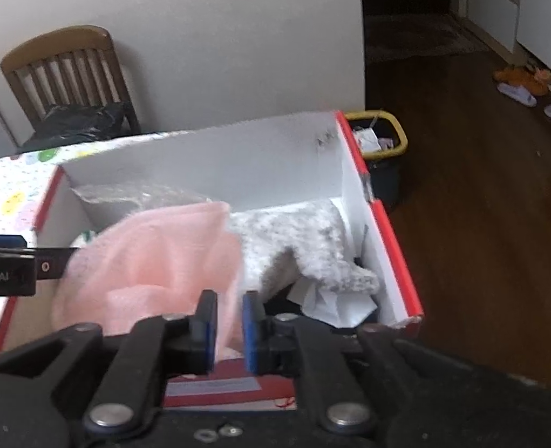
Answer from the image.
The z-distance from the camera to point (445, 101) is 1.8 metres.
Measured from the camera, point (520, 212) is 1.3 metres away.
From where the picture was taken, point (20, 167) is about 0.6 metres away.
The camera sees point (498, 184) at a depth of 1.4 metres.
The camera depth at point (448, 61) is 2.1 metres.
